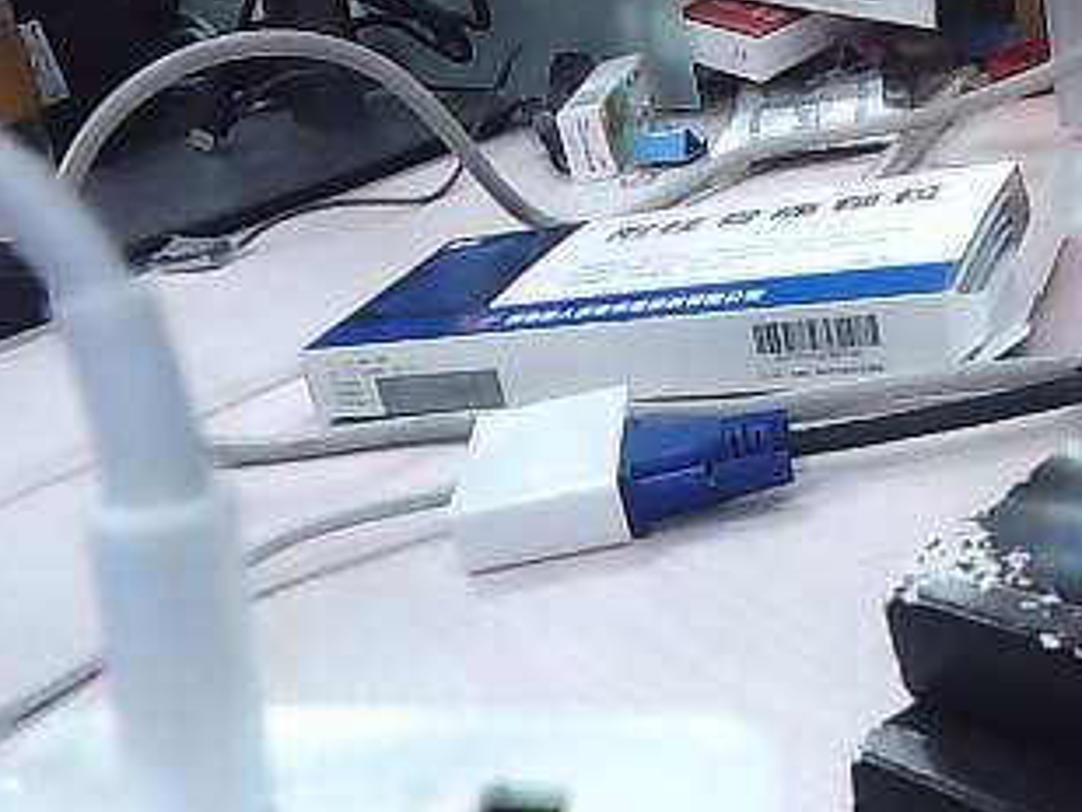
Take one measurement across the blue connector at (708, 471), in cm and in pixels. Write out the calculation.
True size ≈ 3.6 cm
Edge pixels: (620, 476), (788, 468)
Size in pixels = √((788 − 620)² + (476 − 468)²) = 168 px
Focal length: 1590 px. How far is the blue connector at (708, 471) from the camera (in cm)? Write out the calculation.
Distance = focal length × true size ÷ size in pixels = 1590 × 3.6 ÷ 168 = 34.1 cm
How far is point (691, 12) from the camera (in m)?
0.687
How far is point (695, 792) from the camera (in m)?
0.080
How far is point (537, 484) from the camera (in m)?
0.353
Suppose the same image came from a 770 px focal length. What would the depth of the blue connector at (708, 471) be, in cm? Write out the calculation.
Distance = focal length × true size ÷ size in pixels = 770 × 3.6 ÷ 168 = 16.5 cm
